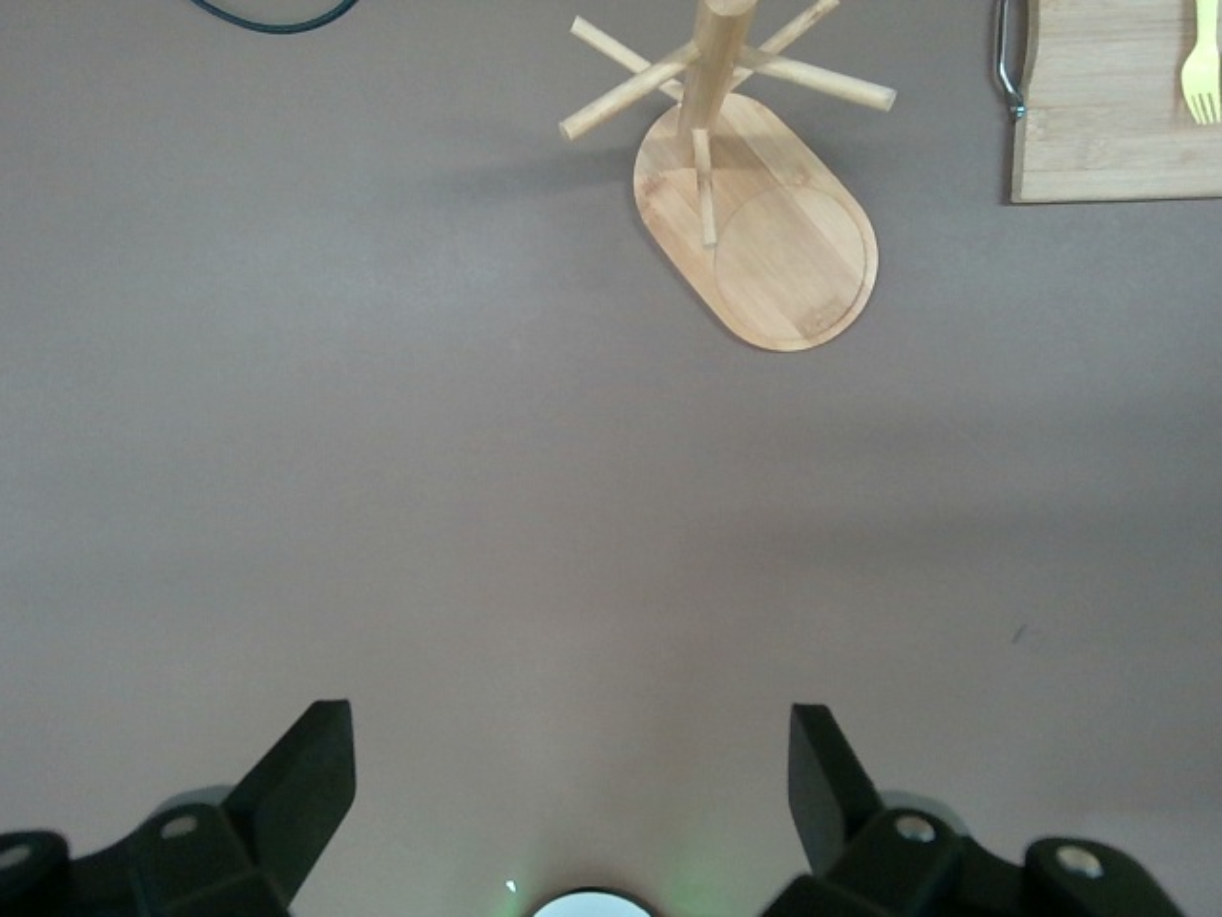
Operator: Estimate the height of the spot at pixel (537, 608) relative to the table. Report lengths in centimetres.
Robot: 0.0 cm
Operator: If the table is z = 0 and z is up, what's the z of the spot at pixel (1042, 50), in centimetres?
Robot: 1.8 cm
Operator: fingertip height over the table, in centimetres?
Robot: 46.5 cm
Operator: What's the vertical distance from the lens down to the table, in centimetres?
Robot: 61.6 cm
